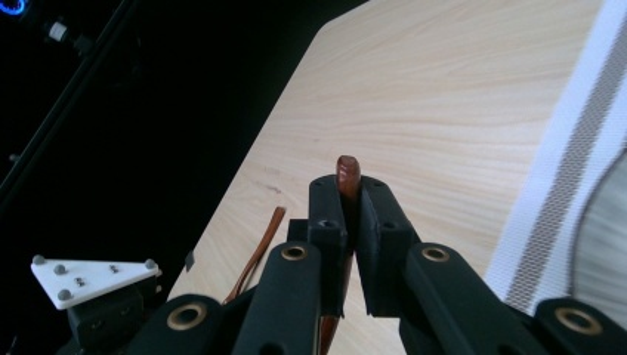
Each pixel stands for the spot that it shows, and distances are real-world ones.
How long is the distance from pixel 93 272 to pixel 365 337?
0.199 metres

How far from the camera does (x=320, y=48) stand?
0.582 m

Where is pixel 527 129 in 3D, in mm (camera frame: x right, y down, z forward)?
(136, -30, 202)

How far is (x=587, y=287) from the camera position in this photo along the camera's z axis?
144 mm

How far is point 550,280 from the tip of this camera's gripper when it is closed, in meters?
0.124

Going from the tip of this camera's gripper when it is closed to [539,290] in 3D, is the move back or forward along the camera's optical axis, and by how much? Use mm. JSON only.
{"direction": "forward", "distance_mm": 45}

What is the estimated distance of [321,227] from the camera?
0.075 m

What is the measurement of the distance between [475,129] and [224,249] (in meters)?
0.378

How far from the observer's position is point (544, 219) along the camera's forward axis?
0.558 feet

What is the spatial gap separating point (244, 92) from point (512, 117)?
104.8cm

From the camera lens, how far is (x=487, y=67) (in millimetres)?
253

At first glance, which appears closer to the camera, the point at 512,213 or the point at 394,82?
the point at 512,213

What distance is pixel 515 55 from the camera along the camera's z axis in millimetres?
237

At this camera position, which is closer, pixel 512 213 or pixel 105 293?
pixel 512 213

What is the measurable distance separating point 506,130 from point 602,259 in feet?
0.318

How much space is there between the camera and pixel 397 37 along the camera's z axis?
1.266 feet

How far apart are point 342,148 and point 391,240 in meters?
0.290

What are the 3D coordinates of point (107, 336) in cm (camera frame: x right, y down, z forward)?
(-14.9, 11.5, 23.0)

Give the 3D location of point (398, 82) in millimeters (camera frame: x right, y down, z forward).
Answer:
(90, -100, 337)

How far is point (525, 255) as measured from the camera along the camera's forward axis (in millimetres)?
169

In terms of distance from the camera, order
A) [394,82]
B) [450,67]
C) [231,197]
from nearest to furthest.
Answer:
1. [450,67]
2. [394,82]
3. [231,197]

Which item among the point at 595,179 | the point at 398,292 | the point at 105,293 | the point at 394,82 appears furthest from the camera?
the point at 394,82

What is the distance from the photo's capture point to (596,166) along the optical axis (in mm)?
163

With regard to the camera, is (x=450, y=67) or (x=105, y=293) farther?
(x=450, y=67)

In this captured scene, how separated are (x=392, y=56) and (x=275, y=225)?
241mm

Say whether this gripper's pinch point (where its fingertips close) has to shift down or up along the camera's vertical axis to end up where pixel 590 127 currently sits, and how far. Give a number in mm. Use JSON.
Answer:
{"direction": "up", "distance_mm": 34}

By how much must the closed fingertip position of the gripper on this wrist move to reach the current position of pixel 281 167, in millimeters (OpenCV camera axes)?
(-53, -20, 346)
